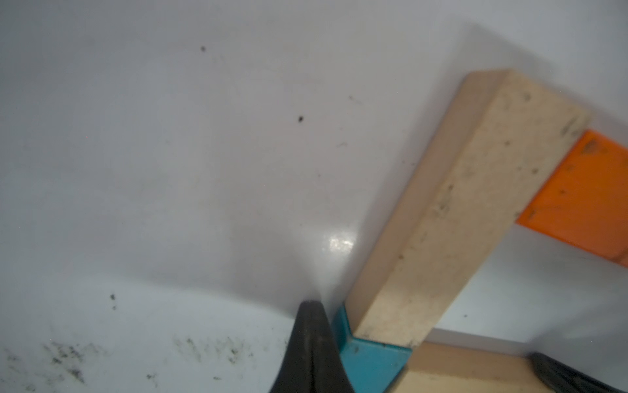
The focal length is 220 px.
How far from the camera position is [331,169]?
0.07 meters

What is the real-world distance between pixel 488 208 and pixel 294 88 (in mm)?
64

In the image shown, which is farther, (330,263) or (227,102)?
(330,263)

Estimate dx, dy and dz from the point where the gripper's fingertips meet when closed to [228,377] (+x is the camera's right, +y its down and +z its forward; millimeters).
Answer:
(-41, 36, 14)

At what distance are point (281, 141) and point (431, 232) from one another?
0.05 metres

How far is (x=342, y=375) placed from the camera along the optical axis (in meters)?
0.06

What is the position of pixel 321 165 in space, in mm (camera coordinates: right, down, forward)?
(3, -8, 70)

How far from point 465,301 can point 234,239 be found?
10.2 centimetres

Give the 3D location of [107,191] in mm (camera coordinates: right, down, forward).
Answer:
(-64, 0, 69)

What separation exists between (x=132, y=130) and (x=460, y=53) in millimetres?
93

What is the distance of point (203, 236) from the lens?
0.254 ft

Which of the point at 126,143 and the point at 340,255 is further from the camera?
the point at 340,255

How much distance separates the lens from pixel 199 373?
10.7 centimetres

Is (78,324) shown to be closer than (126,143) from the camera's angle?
No

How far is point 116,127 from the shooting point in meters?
0.06

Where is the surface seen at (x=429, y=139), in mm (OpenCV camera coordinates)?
(37, -15, 68)

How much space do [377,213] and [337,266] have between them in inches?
1.01

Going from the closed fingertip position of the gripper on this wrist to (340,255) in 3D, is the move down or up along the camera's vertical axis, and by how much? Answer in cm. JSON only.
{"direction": "up", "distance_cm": 2.8}

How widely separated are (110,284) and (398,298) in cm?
10.6

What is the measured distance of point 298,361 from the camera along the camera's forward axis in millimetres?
64

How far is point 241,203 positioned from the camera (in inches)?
2.88

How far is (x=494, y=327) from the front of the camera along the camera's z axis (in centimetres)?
10.6

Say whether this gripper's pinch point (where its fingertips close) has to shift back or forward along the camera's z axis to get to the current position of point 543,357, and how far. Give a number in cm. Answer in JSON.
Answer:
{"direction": "forward", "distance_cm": 1.9}

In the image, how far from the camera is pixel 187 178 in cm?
6.9

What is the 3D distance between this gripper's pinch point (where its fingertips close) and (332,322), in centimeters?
1.0
